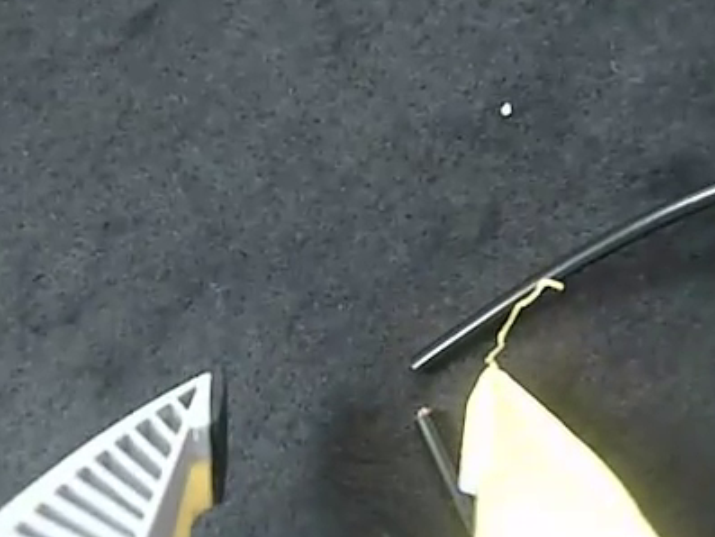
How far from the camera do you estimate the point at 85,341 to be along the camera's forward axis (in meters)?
0.150

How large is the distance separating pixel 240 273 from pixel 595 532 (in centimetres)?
7.8

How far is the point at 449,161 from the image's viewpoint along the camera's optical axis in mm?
150

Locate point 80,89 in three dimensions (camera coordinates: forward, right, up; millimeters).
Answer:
(159, -56, 36)

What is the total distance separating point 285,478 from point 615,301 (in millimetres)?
63

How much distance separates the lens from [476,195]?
0.149 meters

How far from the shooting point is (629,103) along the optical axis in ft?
0.490

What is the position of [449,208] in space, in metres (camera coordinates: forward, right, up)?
(0.149, 0.016, 0.011)

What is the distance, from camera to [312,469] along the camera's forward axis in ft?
0.469

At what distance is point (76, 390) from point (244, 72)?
68 mm

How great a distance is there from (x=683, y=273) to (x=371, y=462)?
2.38 inches

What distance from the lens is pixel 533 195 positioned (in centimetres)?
14.8

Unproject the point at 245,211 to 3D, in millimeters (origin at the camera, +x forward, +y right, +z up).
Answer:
(152, -21, 11)

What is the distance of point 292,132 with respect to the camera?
0.154 m

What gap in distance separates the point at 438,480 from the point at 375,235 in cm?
4.4

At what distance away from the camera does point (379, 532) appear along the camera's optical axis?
0.460ft

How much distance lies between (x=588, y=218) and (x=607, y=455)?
3.9 cm

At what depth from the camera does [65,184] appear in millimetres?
156
